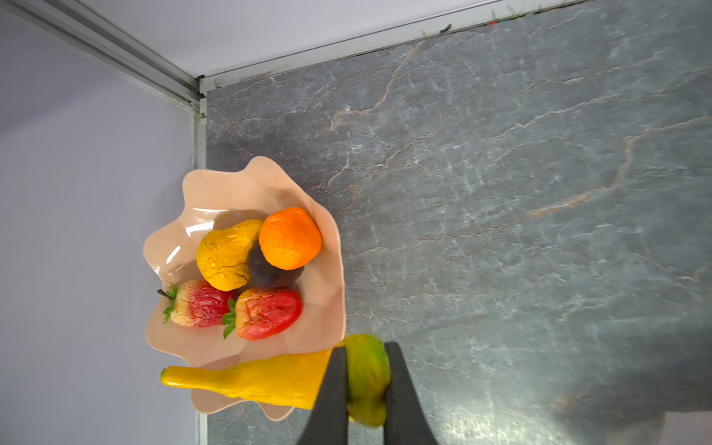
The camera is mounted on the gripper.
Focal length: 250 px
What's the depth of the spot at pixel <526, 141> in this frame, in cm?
That's 25.5 cm.
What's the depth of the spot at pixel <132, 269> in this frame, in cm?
Roughly 32.9 cm.
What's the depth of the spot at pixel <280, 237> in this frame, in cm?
Approximately 23.5 cm.
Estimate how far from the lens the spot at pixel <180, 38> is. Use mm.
That's 305 mm.
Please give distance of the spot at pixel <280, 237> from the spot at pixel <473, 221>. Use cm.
Around 19.7 cm.
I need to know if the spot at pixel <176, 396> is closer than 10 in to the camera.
nope
